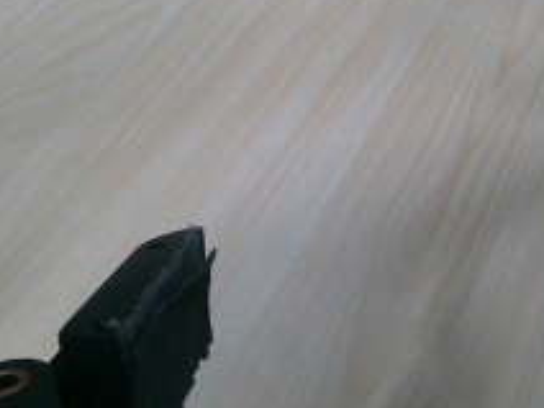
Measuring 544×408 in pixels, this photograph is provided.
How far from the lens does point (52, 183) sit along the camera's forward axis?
0.22 meters

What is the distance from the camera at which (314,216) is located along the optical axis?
7.59 inches

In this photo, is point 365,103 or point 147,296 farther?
point 365,103

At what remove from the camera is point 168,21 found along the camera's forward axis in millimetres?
279

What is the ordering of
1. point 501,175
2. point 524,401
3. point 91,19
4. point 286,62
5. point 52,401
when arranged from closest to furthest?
point 52,401, point 524,401, point 501,175, point 286,62, point 91,19

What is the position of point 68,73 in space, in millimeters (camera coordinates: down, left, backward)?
(-58, 89, -260)

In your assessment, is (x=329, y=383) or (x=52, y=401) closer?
(x=52, y=401)

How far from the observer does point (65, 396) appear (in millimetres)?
69

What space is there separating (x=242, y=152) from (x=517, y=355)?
122 millimetres

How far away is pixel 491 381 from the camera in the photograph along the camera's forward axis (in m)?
0.15

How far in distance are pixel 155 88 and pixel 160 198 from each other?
6.4 cm

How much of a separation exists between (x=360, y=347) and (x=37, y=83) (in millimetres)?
187

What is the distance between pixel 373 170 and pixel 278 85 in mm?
63

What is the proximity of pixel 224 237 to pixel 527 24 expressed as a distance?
17.5 centimetres

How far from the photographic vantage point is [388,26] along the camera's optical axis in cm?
25.9

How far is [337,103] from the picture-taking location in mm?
229

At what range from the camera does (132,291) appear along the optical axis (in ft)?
0.25

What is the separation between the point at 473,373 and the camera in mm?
150

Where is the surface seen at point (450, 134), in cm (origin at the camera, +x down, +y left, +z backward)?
(-2.7, -6.9, -21.1)

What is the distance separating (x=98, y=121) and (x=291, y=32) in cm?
9.6

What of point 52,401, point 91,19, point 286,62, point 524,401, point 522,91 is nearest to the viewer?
point 52,401

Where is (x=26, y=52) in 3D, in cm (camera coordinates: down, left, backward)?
(-7.0, 11.2, -27.3)

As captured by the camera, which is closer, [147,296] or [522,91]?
[147,296]
